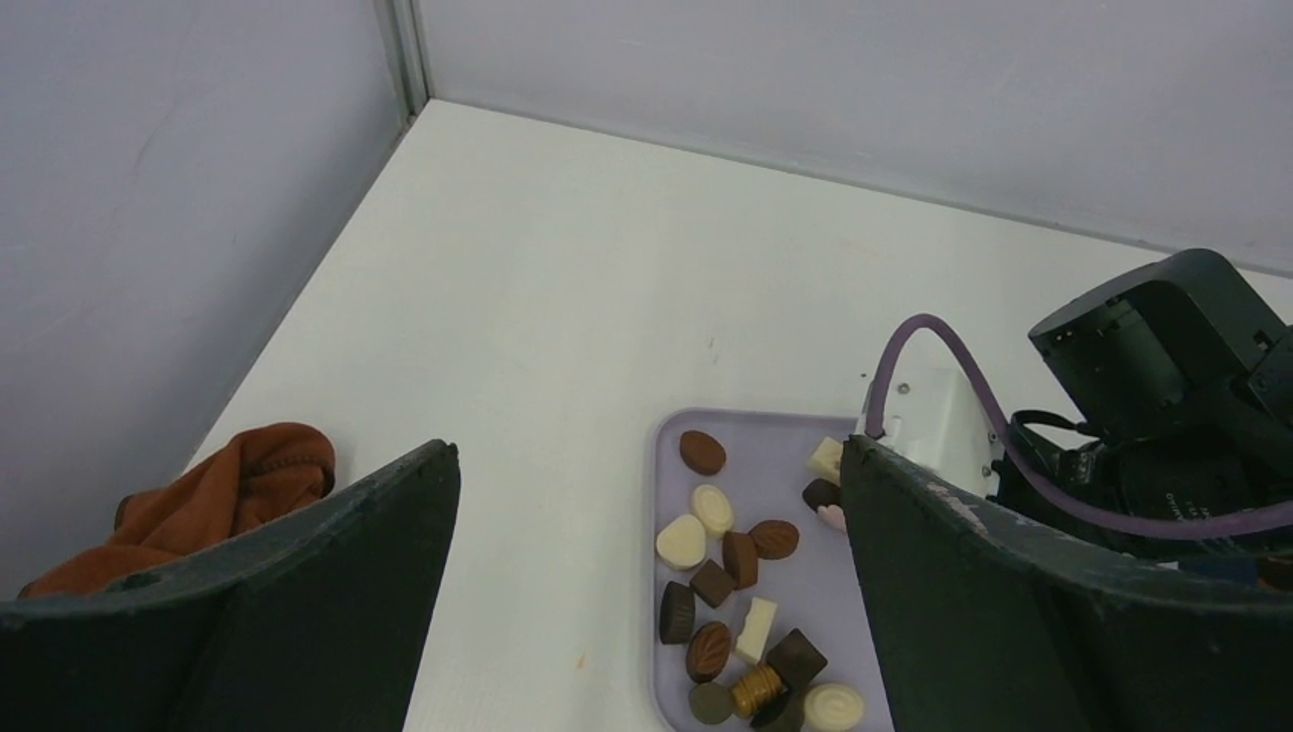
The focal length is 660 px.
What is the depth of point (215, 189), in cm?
45.6
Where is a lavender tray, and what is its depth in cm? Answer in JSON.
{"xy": [769, 441], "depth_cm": 48.7}
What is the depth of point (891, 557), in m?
0.116
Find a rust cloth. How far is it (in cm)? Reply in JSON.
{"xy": [267, 476], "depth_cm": 37.7}
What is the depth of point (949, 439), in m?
0.314
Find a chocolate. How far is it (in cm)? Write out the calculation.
Pixel: (680, 601)
Edge pixels: (676, 583), (676, 644)
Span in the image = 644 - 583 = 61 px
Real span ≈ 3.4 cm
Distance from the camera = focal length * real span / span in the image = 660 * 3.4 / 61 = 36.8 cm
